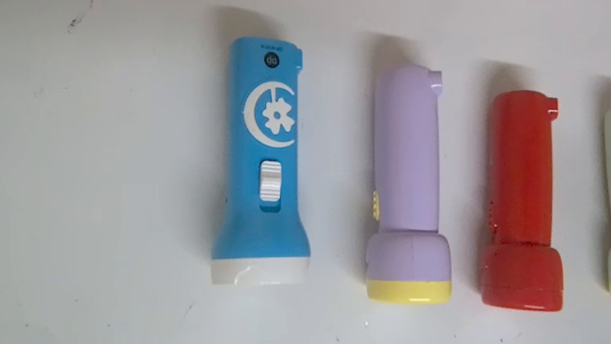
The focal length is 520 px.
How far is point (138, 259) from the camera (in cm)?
25.9
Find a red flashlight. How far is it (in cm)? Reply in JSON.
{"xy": [520, 262], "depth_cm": 29.4}
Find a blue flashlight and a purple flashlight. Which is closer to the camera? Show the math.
Blue flashlight: pixel (260, 253), depth: about 23.6 cm
Purple flashlight: pixel (406, 246), depth: about 26.8 cm
Compare the depths: 23.6 < 26.8
Answer: blue flashlight
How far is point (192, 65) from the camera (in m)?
0.28
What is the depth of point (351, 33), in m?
0.32
